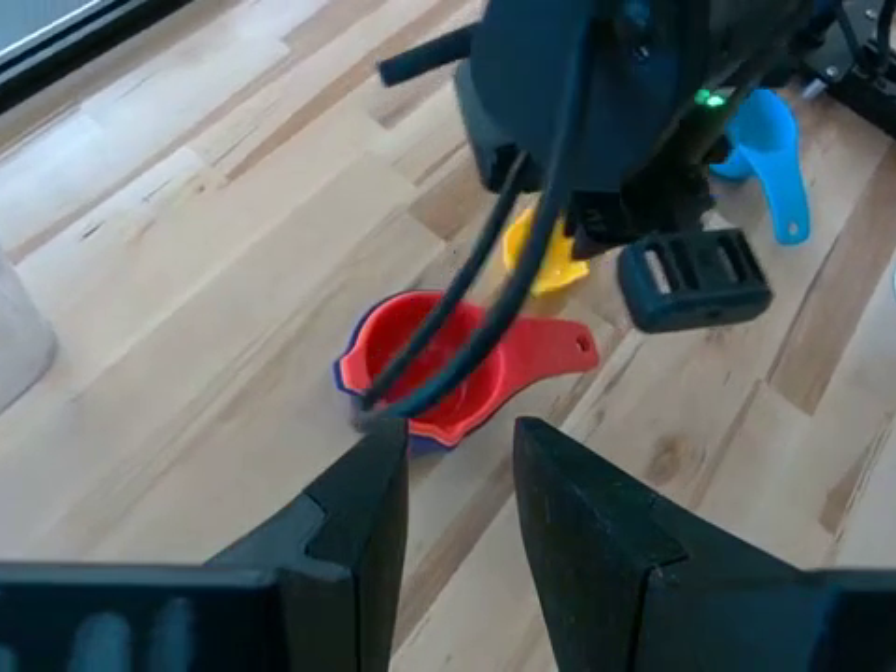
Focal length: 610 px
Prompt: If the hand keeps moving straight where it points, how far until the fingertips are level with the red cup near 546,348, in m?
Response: The red cup near 546,348 is 0.216 m ahead.

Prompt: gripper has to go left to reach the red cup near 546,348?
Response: no

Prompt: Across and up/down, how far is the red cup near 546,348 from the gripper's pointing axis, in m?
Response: Move the gripper 0.061 m right and 0.062 m down.

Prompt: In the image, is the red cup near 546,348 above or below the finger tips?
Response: In the image, the red cup near 546,348 is above the finger tips.

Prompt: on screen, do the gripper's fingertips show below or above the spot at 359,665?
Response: The gripper's fingertips appear above the spot at 359,665 in the photo.

